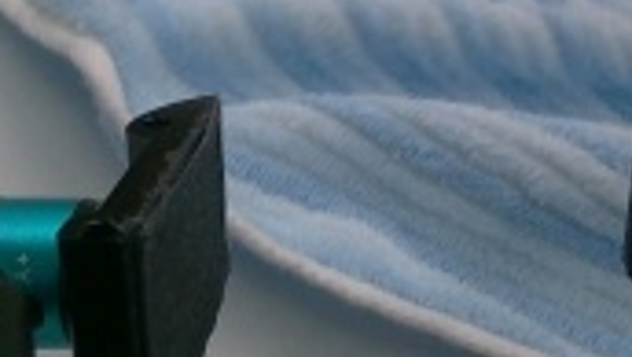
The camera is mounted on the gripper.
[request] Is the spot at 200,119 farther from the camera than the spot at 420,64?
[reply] no
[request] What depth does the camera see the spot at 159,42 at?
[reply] 17.3 cm
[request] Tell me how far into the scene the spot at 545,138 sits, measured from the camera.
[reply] 15.9 cm
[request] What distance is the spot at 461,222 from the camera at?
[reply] 15.3 cm
